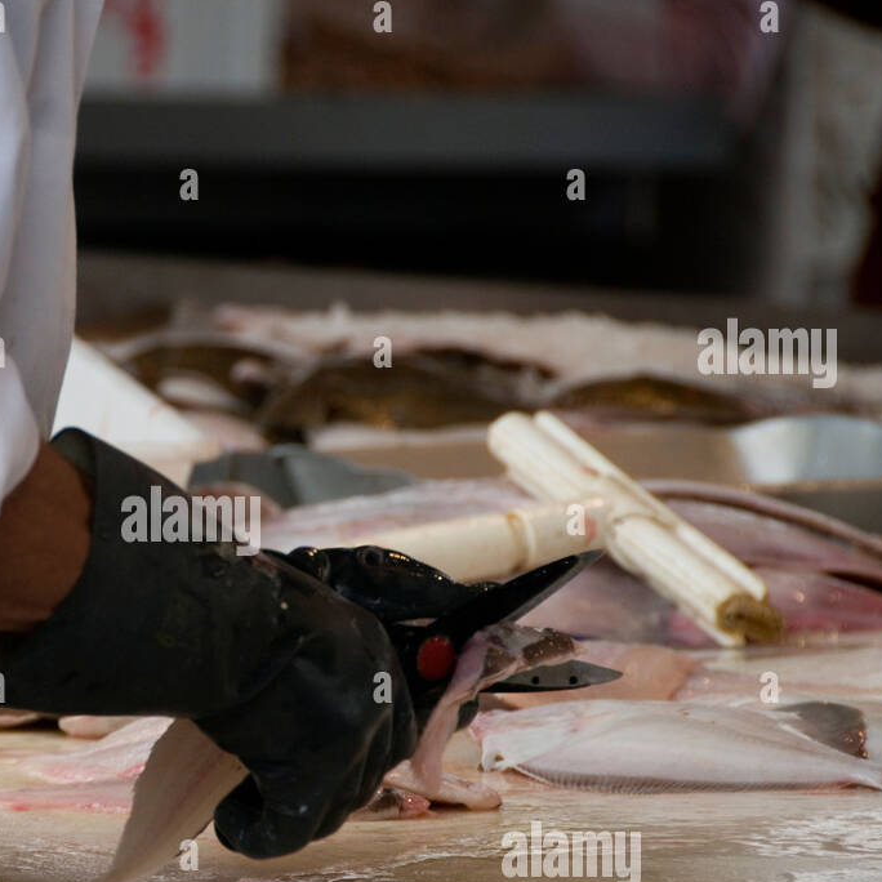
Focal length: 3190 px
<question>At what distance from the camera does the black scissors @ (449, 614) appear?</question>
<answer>Roughly 149 cm</answer>
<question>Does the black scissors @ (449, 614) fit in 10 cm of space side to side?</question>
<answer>Yes</answer>
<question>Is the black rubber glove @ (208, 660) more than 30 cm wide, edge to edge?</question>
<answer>No</answer>
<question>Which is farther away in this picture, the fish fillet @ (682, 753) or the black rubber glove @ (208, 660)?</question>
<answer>The fish fillet</answer>
